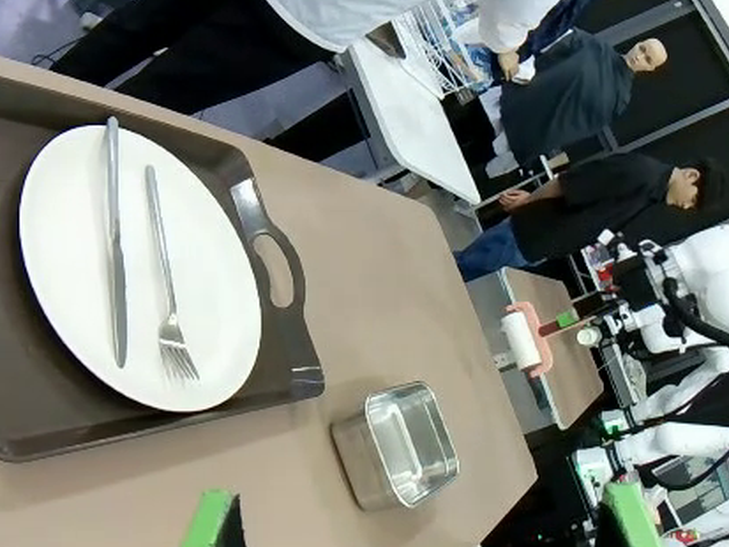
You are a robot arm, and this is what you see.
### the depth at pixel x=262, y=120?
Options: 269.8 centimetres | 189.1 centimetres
269.8 centimetres

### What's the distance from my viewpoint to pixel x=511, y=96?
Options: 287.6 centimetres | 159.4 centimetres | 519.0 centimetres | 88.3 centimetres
287.6 centimetres

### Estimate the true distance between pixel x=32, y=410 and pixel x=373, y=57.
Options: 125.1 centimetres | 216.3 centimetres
125.1 centimetres

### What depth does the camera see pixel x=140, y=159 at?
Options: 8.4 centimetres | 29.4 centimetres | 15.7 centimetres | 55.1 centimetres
55.1 centimetres

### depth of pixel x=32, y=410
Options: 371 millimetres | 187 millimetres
371 millimetres

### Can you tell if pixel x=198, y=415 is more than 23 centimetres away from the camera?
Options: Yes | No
Yes

